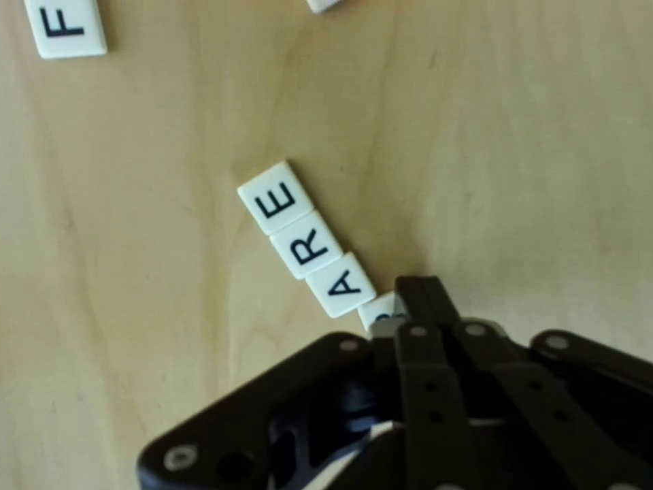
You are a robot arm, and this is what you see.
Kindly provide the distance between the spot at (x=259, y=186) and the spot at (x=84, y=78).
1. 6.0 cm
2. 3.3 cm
1. 6.0 cm
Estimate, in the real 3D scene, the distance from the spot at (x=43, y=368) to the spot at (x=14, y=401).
2.1 cm.
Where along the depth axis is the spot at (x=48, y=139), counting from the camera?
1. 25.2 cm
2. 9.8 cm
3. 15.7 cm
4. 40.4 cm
3. 15.7 cm
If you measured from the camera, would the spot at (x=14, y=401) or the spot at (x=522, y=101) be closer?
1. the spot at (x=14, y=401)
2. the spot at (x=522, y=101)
2. the spot at (x=522, y=101)
